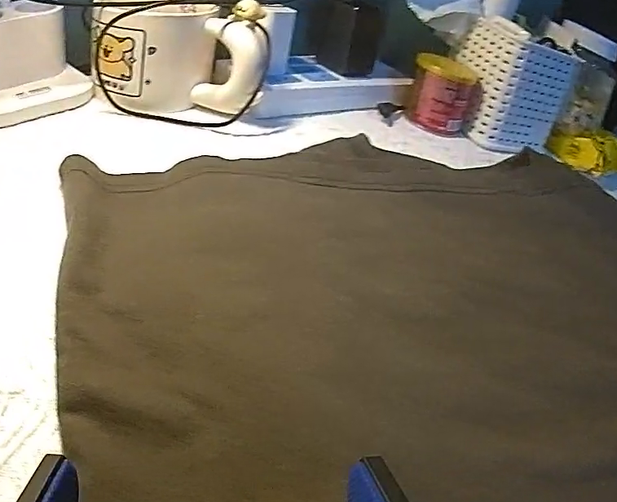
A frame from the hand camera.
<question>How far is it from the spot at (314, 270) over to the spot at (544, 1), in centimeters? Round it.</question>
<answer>About 42 cm.</answer>
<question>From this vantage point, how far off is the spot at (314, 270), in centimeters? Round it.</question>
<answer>About 24 cm.</answer>
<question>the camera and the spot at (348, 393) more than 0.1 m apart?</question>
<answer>Yes.</answer>
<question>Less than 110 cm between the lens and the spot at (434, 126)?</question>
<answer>Yes.</answer>
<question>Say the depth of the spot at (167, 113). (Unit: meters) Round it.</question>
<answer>About 0.35 m.</answer>
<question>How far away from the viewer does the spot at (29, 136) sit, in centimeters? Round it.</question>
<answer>About 30 cm.</answer>
